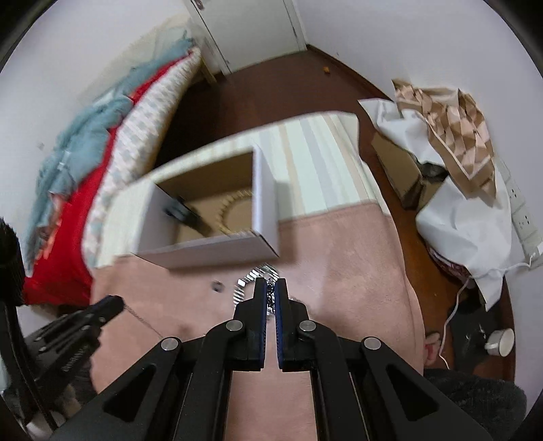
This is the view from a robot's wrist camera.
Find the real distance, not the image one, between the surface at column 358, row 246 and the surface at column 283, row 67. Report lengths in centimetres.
192.7
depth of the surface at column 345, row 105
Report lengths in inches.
39.1
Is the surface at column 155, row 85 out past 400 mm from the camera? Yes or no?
Yes
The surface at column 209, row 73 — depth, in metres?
1.614
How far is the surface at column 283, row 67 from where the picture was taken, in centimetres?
145.6
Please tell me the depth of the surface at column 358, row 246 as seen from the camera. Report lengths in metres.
0.224
